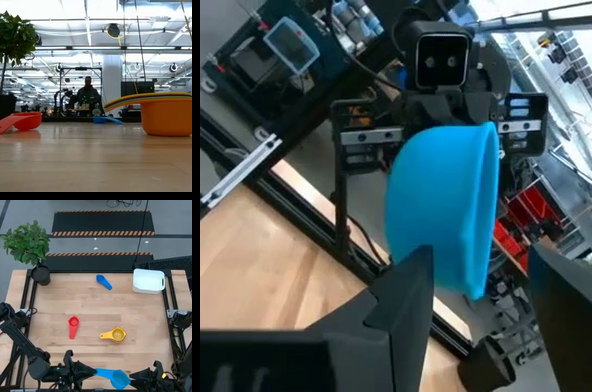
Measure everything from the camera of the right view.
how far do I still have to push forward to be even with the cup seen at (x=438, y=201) approx. 1.2 cm
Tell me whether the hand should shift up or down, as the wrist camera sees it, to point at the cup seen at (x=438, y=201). up
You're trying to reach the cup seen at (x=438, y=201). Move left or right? left
